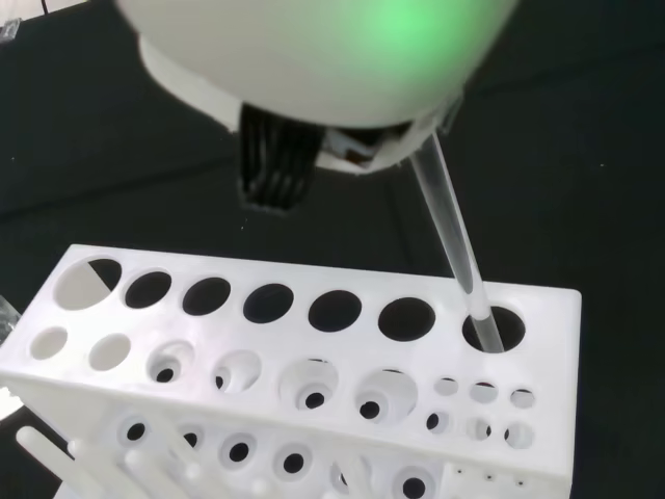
how far apart the point at <96, 426> and the point at <548, 115>
(a) 33.6 cm
(b) 16.7 cm
Answer: a
Tell me by how much the point at <320, 221> is farther from the camera than the point at <129, 352>.
(a) 6.9 cm
(b) 15.0 cm
Answer: b
Which sits further from the lens, the point at <128, 42> or the point at <636, 242>?
(a) the point at <128, 42>
(b) the point at <636, 242>
Answer: a
Depth reading at the point at <96, 426>?
(a) 19.0 cm
(b) 31.9 cm
Answer: b
Measure the straight-line distance from the point at <636, 242> to the point at <129, 352>.
(a) 116.6 cm
(b) 55.7 cm
(c) 244.1 cm
(d) 26.6 cm
Answer: d
Can you tell if the point at <206, 478> is closer to the camera than the point at <548, 115>?
(a) Yes
(b) No
Answer: a
Estimate the real-world distance between the point at <206, 478> and the point at <128, 42>.
(a) 81.8 cm
(b) 50.0 cm
(c) 30.6 cm
(d) 18.7 cm
Answer: b
